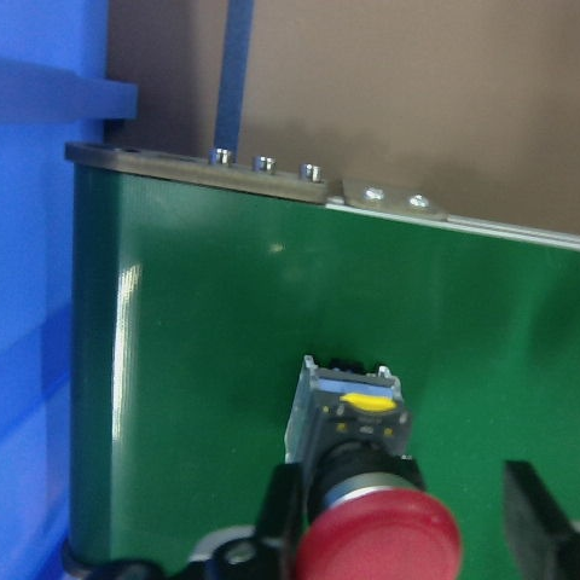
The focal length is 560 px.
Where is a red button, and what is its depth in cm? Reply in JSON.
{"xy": [390, 534], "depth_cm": 14.2}
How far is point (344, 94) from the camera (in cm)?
26.5
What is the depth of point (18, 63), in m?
0.160
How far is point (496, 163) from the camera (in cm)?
27.6
